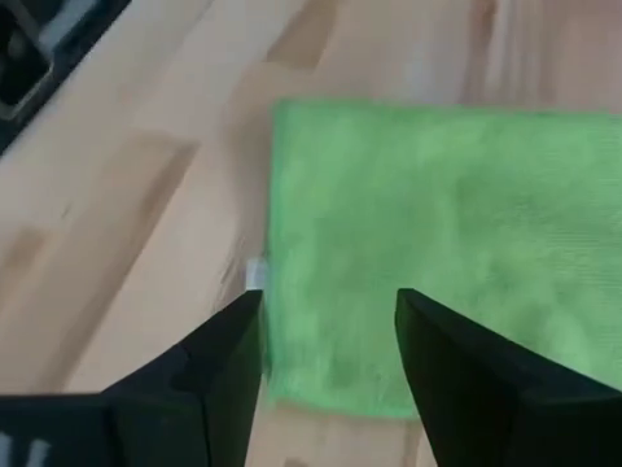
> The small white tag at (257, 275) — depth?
0.179 m.
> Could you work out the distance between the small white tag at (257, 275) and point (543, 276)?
0.118 m.
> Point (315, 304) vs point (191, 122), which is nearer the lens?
Point (315, 304).
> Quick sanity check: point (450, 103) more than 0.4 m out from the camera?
No.
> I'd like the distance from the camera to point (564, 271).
0.178 m.
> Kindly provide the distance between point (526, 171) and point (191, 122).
0.168 m.
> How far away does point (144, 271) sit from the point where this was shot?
0.178 m.
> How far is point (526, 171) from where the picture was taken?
0.203 m.
